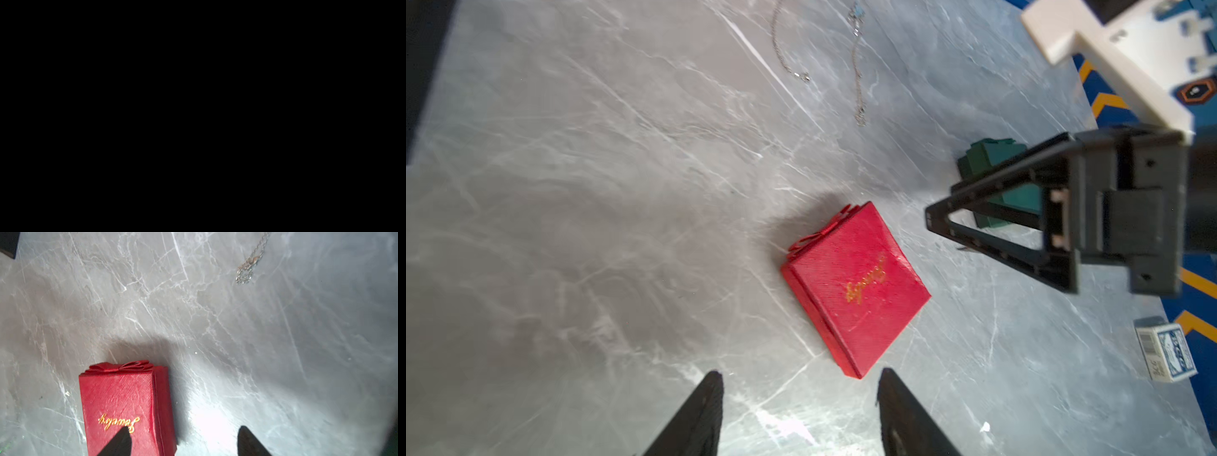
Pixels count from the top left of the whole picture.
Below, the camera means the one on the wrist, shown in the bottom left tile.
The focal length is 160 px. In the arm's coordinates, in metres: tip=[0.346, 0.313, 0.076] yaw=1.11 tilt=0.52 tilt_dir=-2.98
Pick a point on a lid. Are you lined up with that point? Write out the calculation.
Lid: pixel (128, 414)
Spot straight below the gripper: (205, 397)
Gap right in the image ≈ -0.060 m
Gap up in the image ≈ -0.010 m
Image right, in the arm's axes = (cos(yaw), sin(yaw)) = (cos(1.11), sin(1.11)) = (0.445, 0.896)
Image up, in the arm's axes = (-sin(yaw), cos(yaw)) = (-0.896, 0.445)
Move = gap right · image right + gap up · image up = -0.060 · (0.445, 0.896) + (-0.010) · (-0.896, 0.445) = (-0.018, -0.058) m
New position = tip + move = (0.346, 0.313) + (-0.018, -0.058) = (0.328, 0.255) m
Distance to move = √((-0.018)² + (-0.058)²) = 0.061 m
Lined up (within 0.02 m)? 0.061 ≥ 0.02, so no
